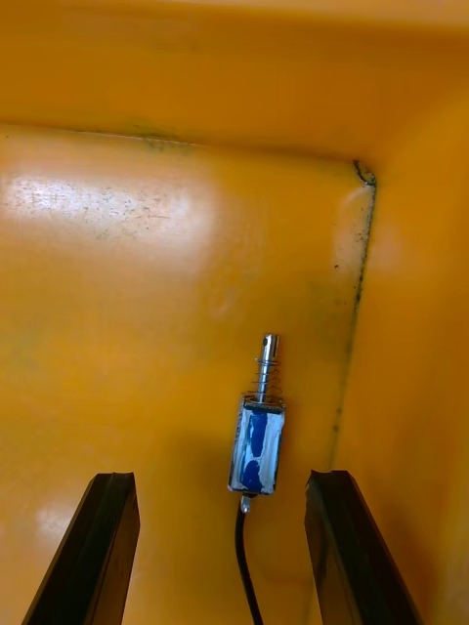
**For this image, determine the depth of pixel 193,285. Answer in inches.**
I'd say 5.5 in.

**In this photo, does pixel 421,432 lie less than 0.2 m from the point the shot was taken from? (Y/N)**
Y

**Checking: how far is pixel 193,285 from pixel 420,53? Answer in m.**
Roughly 0.093 m in a straight line.

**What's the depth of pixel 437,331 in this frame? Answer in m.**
I'd estimate 0.090 m.

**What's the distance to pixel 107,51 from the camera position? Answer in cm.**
Estimated at 9.1 cm.

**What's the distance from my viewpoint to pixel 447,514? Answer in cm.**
The depth is 7.9 cm.

